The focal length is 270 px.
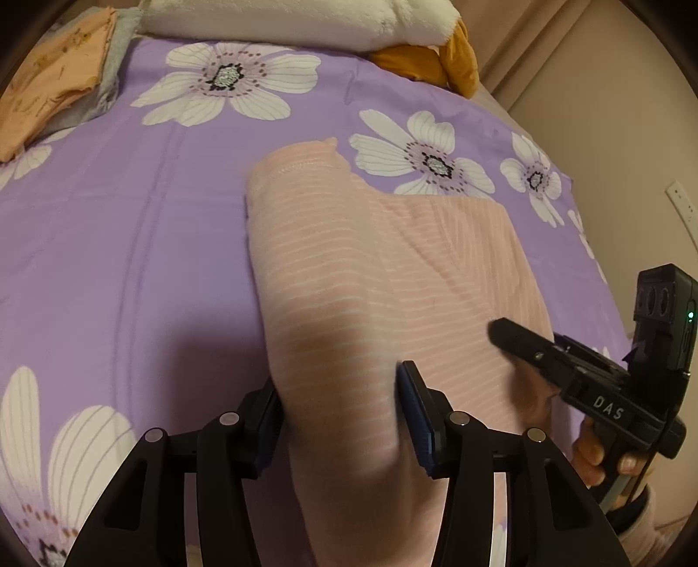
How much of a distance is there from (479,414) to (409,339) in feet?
0.21

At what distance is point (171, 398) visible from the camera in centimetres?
10.1

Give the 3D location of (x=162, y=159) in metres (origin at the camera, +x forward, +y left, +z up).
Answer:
(0.159, 0.151, 0.113)

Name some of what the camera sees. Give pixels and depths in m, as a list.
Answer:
- pink striped garment [361, 279]: 0.107 m
- purple bedsheet [131, 261]: 0.120 m

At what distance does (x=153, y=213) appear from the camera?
0.14 m

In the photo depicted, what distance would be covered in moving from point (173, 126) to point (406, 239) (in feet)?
0.80

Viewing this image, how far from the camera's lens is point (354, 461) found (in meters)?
0.08

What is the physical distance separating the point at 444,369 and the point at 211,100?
1.137 feet

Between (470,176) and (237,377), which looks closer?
(237,377)

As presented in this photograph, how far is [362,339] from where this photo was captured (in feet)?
0.32

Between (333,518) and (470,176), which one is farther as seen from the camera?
(470,176)

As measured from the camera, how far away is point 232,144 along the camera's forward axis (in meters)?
0.19

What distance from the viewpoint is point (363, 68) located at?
0.901 feet

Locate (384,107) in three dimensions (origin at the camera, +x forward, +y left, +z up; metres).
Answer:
(0.308, -0.051, 0.269)

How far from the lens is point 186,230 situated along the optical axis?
142 millimetres

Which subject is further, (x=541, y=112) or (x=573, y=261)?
(x=541, y=112)

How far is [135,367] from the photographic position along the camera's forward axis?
3.89 inches

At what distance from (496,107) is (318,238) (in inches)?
36.76
